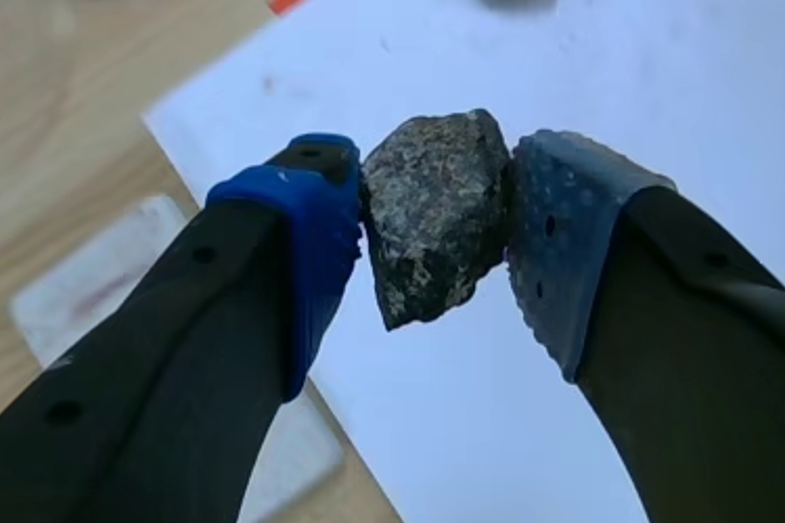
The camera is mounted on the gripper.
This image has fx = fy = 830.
the white streak plate at <99, 277> or the grey speckled mineral at <434, 201> nearer to camera the grey speckled mineral
Could a parallel gripper set to 2 in close around the grey speckled mineral at <434, 201>? yep
Tell me the distance from the camera to the white paper sheet at <735, 57>. 10.1 in
